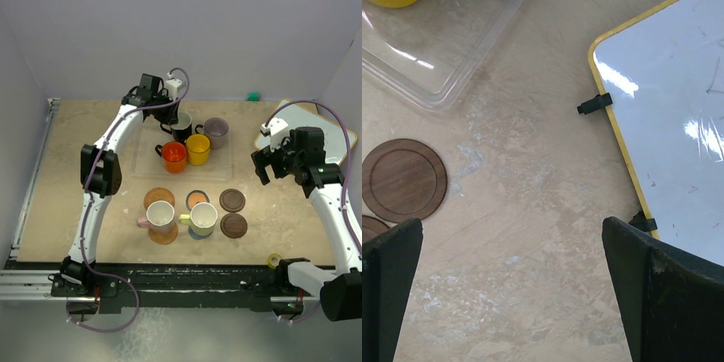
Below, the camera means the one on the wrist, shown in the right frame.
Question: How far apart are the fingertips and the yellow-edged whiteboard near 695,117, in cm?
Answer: 25.7

